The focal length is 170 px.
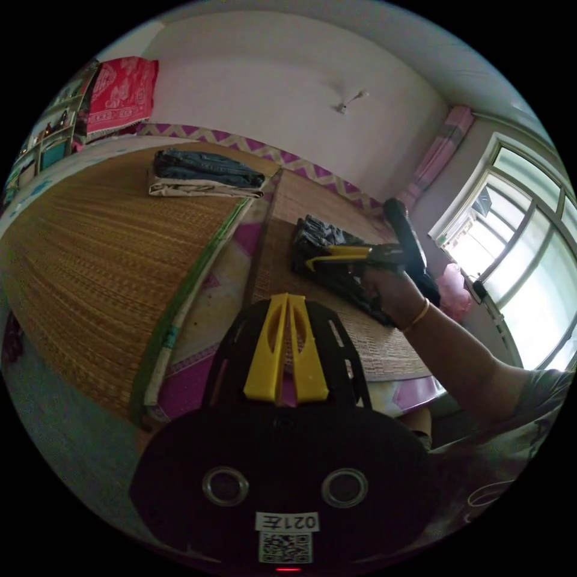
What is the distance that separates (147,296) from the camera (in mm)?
220

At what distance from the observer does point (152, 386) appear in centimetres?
15.6

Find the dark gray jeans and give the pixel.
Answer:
(327, 255)

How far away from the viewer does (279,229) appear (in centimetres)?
56.4

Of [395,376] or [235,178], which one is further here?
[235,178]

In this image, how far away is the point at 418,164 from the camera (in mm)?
1612

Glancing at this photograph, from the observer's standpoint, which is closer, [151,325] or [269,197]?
[151,325]

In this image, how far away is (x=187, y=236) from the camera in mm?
347

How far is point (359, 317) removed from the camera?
46.2 cm

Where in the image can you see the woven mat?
[90,253]

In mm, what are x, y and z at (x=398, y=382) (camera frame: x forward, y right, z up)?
(370, 287, -242)

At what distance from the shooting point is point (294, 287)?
407mm

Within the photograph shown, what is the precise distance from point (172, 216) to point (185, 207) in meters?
0.069

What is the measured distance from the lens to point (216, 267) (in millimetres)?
364

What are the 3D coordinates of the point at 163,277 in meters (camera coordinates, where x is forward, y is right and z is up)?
(0.256, -0.235, 0.027)

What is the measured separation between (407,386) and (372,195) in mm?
2544

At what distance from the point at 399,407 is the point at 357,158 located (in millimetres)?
2550

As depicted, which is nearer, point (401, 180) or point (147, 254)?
point (147, 254)

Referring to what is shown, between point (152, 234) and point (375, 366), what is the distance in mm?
620
